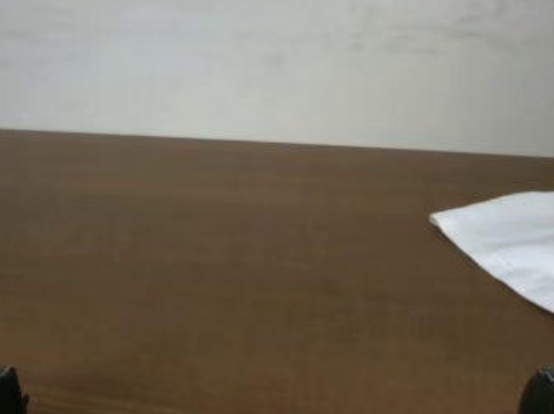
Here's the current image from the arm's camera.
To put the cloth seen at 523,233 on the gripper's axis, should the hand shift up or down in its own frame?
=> down
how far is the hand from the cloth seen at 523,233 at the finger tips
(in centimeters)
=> 42.2 centimeters
